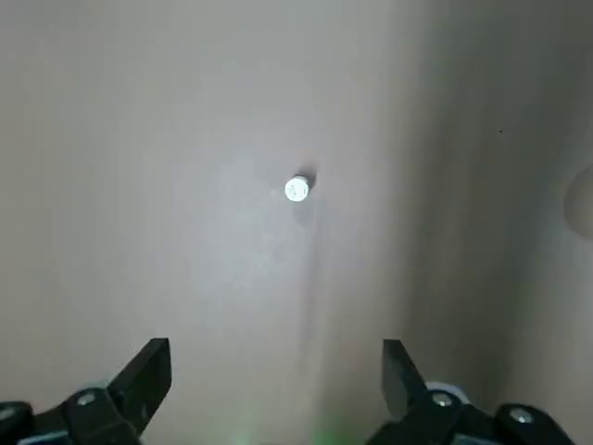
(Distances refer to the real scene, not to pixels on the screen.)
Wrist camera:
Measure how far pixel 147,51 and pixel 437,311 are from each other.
62.2 cm.
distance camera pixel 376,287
60.2 cm.
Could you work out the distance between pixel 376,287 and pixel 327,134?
26.3 cm.
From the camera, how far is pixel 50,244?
64.6 cm.
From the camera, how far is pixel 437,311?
60.1 cm.
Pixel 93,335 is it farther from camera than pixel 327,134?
Yes.
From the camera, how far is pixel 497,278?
57.7 cm.
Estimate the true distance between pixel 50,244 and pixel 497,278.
77.5 cm.
